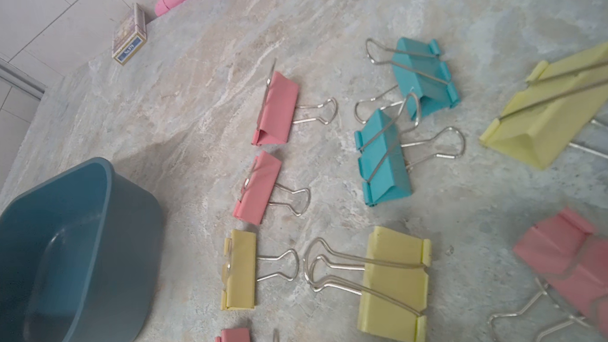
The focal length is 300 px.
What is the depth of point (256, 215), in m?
0.225
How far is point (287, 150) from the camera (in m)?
0.243
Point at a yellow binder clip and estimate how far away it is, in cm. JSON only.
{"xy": [393, 287], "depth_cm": 15.2}
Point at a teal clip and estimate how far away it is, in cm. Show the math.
Position in the image: (423, 77)
Opposite edges: (398, 85), (438, 47)
Size in pixels = √((438 − 398)² + (85 − 47)²) = 55 px
Actual size ≈ 3.4 cm
Distance from the camera = focal length × actual size ÷ size in pixels = 300 × 3.4 ÷ 55 = 18.5 cm
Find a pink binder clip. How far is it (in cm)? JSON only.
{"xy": [260, 183], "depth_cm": 22.6}
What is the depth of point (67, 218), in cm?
37.9
